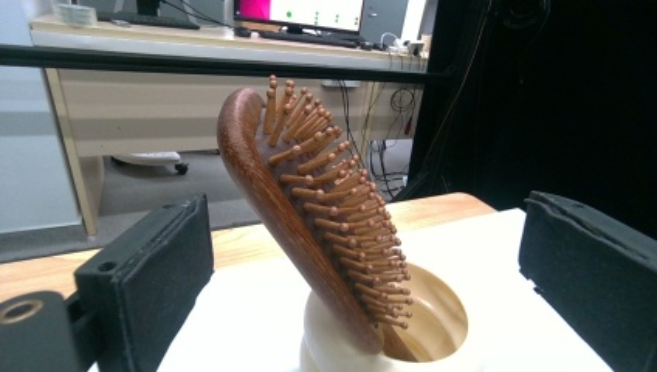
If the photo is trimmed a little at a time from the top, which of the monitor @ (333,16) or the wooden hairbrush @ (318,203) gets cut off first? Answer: The monitor.
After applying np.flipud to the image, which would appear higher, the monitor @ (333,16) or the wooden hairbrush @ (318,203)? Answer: The wooden hairbrush.
